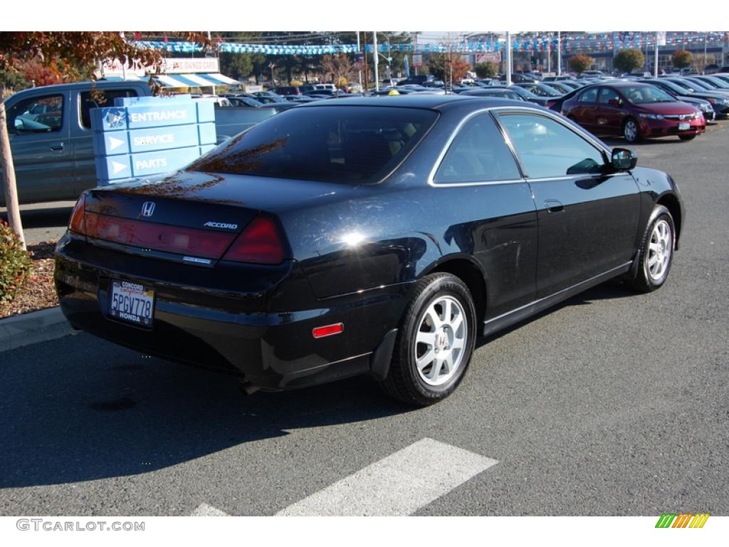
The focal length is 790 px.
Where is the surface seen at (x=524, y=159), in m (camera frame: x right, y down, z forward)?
(1.00, -0.71, 4.99)

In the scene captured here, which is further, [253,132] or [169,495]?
[253,132]

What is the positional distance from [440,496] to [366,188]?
1563 millimetres

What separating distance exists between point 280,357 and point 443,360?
1071 millimetres

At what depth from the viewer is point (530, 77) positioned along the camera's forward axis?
57.6m

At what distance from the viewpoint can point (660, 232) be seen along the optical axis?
642cm

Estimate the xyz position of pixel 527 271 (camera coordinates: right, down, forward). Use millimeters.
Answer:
(990, -11, 4816)

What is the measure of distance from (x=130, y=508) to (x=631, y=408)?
254 cm

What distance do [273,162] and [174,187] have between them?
2.09ft

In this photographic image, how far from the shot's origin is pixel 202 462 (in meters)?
3.63

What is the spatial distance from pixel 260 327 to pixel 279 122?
1.91 m

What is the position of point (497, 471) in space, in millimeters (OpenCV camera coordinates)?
(585, 874, 3502)

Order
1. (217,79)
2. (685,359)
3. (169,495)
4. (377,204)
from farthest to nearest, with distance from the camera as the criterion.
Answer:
1. (217,79)
2. (685,359)
3. (377,204)
4. (169,495)

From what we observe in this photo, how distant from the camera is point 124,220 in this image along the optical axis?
3984 millimetres

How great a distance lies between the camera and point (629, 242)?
5.94 meters

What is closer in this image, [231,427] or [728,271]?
[231,427]

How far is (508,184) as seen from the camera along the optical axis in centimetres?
475

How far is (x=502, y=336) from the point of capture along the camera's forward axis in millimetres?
5434

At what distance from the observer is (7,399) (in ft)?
14.4

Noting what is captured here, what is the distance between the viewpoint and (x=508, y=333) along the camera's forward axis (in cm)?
549

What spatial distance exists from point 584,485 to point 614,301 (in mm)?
3076

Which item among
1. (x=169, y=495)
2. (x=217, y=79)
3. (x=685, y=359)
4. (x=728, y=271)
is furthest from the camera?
(x=217, y=79)

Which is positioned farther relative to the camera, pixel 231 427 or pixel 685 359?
pixel 685 359
